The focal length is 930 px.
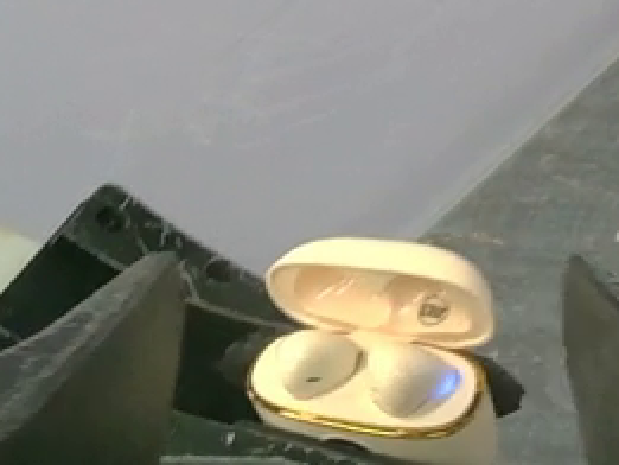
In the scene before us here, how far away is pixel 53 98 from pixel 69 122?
2.1cm

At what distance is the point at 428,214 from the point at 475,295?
60.5cm

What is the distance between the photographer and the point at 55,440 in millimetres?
96

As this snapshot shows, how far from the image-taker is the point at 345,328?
0.21 m

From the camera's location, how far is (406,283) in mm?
197

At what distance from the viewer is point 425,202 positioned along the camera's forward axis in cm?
85.8

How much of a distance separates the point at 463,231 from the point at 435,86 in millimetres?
148

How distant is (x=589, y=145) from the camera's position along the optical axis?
75.6cm

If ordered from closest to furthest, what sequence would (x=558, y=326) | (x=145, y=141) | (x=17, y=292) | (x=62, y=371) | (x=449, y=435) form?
(x=62, y=371) < (x=449, y=435) < (x=17, y=292) < (x=558, y=326) < (x=145, y=141)

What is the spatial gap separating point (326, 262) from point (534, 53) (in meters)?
0.72

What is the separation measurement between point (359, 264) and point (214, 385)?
0.07 m

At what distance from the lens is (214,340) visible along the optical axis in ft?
0.78

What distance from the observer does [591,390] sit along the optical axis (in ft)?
0.42

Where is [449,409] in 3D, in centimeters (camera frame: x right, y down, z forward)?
(2.8, 3.5, 18.4)

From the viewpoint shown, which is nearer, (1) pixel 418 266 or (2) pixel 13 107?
(1) pixel 418 266

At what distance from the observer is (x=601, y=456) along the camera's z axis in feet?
0.41

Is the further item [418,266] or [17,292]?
[17,292]

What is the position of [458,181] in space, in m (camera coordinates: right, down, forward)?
(0.141, -0.048, 0.867)

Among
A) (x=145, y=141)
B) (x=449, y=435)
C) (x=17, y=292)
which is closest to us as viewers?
(x=449, y=435)

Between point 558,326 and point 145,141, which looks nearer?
point 558,326

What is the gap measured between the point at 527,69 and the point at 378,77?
17.3 centimetres

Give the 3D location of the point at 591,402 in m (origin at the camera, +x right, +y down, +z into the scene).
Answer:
(0.040, 0.024, 0.129)

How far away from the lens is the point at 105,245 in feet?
0.79
